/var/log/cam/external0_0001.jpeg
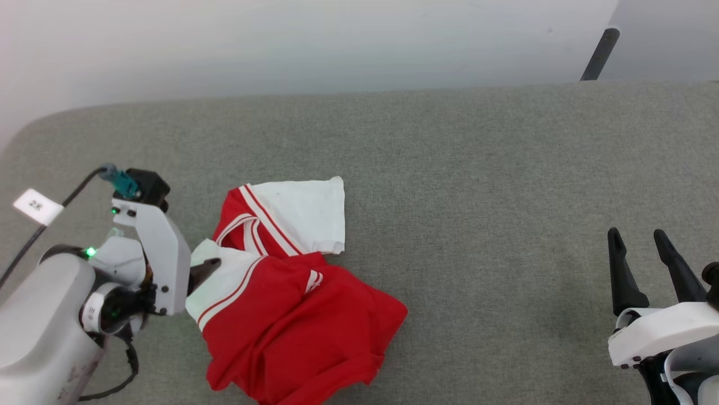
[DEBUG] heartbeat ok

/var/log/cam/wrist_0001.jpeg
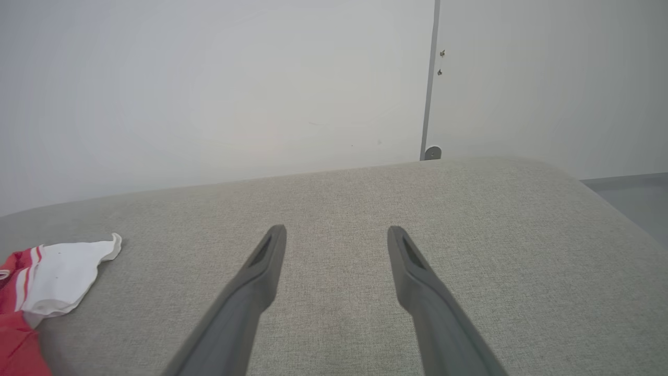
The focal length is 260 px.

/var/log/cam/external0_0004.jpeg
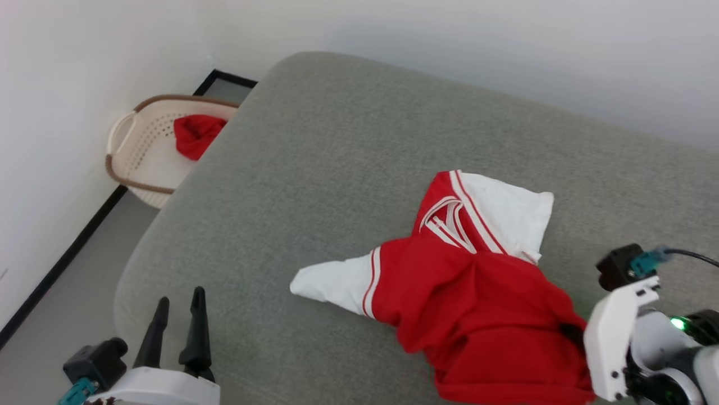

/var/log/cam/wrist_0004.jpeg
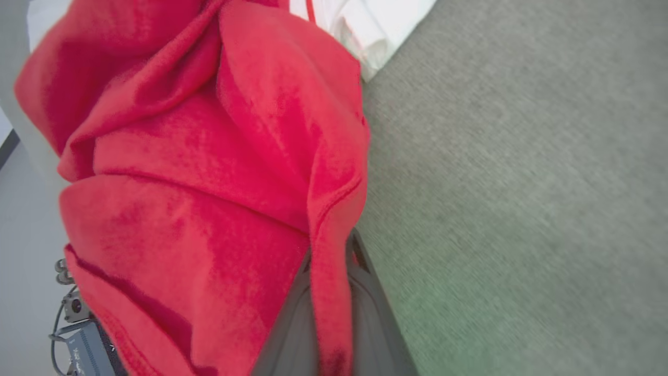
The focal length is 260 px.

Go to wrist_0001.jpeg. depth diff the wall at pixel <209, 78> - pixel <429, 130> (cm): -15.9
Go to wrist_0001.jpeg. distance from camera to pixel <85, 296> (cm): 26.4
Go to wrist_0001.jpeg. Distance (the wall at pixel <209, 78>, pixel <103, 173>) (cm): 37.8
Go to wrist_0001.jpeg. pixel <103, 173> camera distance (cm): 61.6
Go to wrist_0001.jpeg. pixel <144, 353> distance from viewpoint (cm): 21.3
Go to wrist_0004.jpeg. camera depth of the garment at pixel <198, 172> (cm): 10.5
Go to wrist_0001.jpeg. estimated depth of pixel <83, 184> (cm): 63.1
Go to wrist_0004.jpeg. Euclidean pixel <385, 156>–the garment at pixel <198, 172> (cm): 8.4
